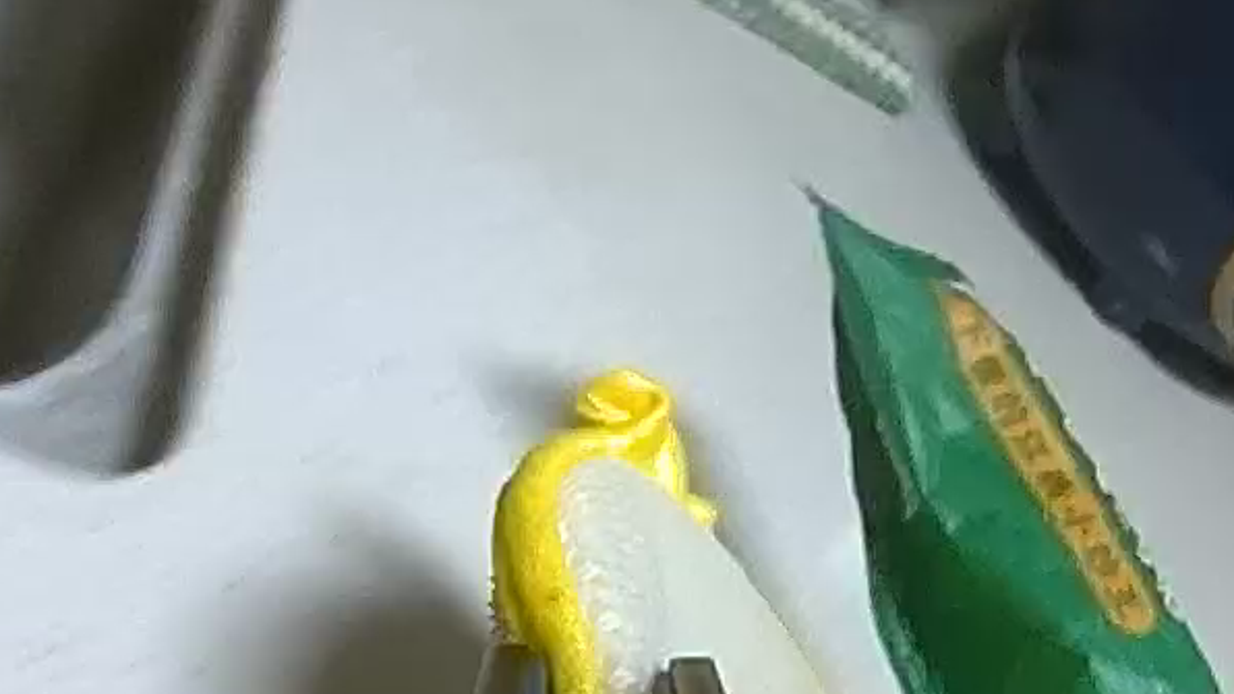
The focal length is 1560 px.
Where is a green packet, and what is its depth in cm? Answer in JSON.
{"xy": [1044, 657], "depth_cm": 24.2}
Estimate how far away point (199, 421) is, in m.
0.292
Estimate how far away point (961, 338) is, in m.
0.276
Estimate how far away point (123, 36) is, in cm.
52.4
